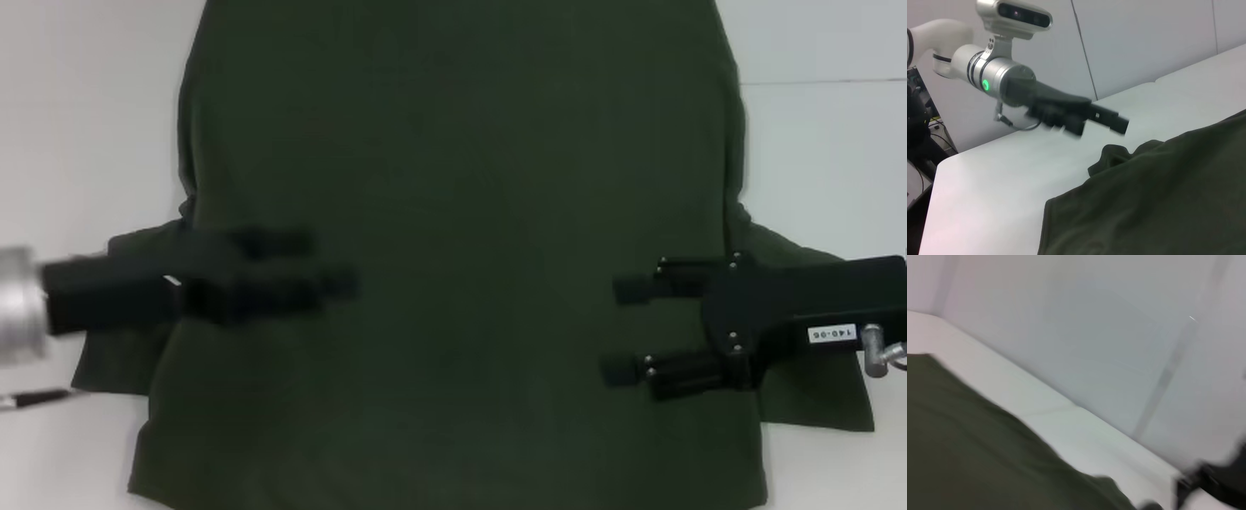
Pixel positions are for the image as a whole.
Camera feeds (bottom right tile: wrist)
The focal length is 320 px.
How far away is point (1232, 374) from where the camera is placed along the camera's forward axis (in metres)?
0.735

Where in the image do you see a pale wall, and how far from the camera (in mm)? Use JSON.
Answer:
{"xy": [1092, 335], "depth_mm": 867}

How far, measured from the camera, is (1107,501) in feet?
1.558

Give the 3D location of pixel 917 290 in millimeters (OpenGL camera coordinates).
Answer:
(-460, 277, -967)

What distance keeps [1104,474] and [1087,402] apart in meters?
0.327

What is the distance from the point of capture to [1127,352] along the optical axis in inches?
32.73

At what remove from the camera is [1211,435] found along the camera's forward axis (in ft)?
2.520

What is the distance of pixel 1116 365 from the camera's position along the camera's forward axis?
0.847 metres

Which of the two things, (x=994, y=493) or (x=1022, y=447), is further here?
(x=1022, y=447)

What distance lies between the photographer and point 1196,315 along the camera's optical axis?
2.468ft

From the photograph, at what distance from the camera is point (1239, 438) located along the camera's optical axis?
0.744 meters

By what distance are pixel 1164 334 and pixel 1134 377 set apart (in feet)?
0.421

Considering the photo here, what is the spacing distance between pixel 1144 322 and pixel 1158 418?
9.53 inches

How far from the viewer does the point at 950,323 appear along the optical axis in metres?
1.061

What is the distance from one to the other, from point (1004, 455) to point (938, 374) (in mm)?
254

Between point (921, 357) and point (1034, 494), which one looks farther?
point (921, 357)

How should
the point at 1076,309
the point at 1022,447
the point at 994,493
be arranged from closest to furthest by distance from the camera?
the point at 994,493 < the point at 1022,447 < the point at 1076,309

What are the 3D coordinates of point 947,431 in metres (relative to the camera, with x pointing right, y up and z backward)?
(-0.182, -0.069, -0.471)
